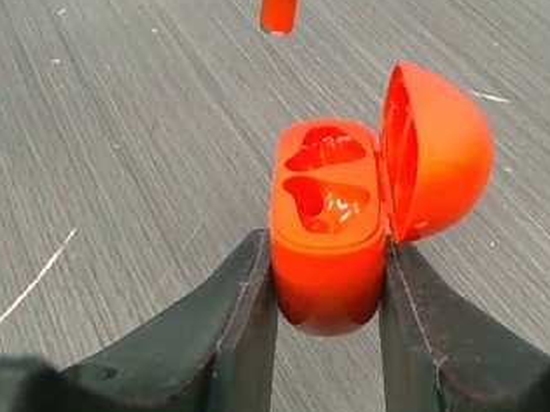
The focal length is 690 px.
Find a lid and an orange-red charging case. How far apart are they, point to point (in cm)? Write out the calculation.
Lid: at (435, 135), depth: about 11.6 cm
Orange-red charging case: at (350, 187), depth: about 12.6 cm
Difference in the image plane: about 1.7 cm
Depth difference = 12.6 - 11.6 = 1.0 cm
Total distance = sqrt(difference in the image plane^2 + depth difference^2) = sqrt(1.7^2 + 1.0^2) = 2.0 cm
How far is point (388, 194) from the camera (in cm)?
12.5
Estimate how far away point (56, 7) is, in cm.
46.5
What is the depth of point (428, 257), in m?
0.329
